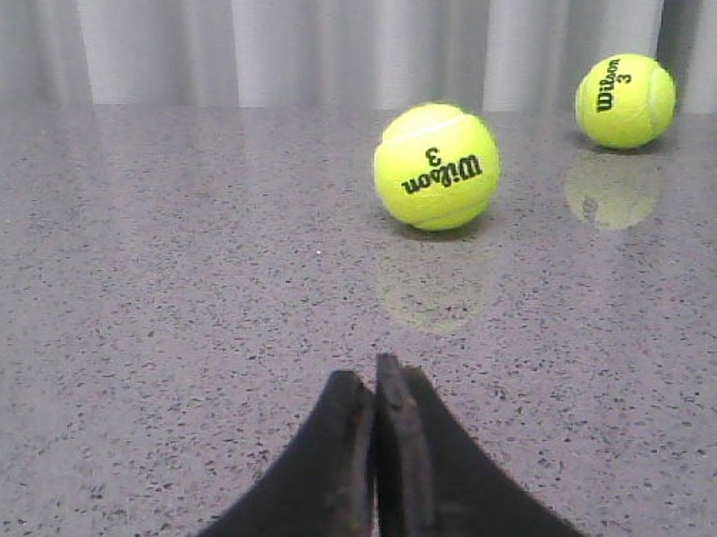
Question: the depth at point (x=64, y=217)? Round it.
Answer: 0.41 m

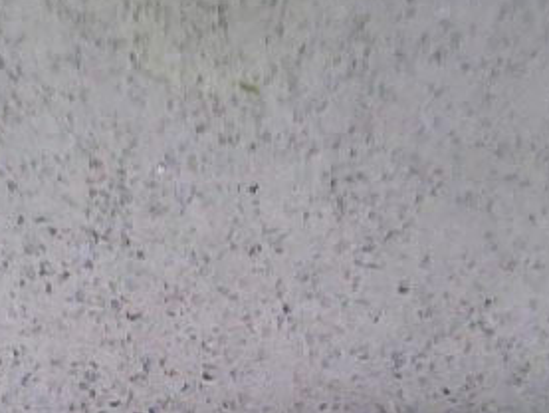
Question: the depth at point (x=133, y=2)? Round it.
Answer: 0.30 m

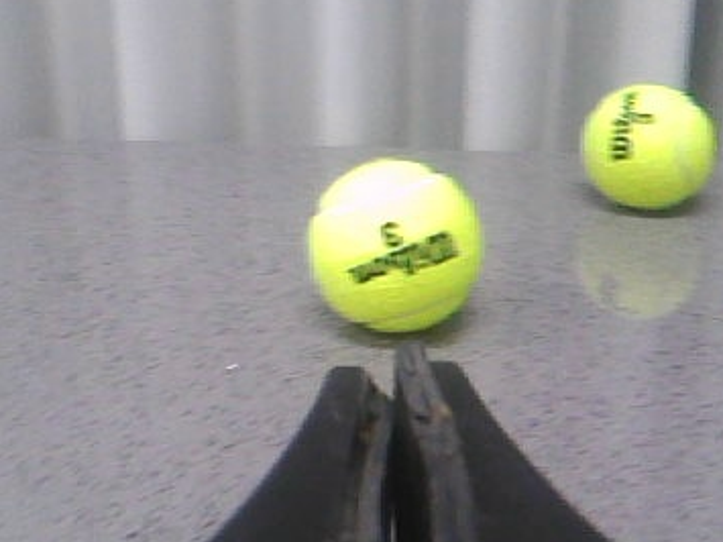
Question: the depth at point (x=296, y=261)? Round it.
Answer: 0.47 m

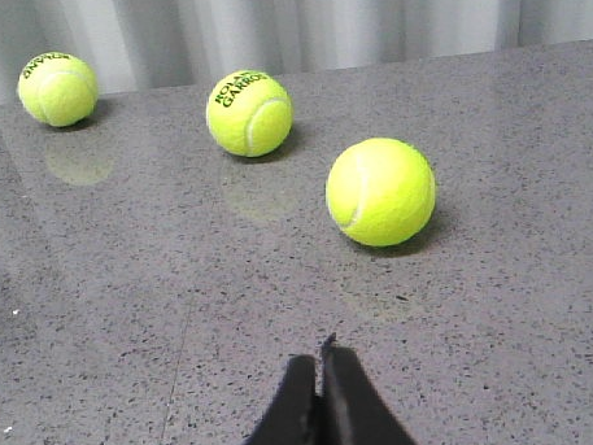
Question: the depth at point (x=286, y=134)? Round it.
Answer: 0.51 m

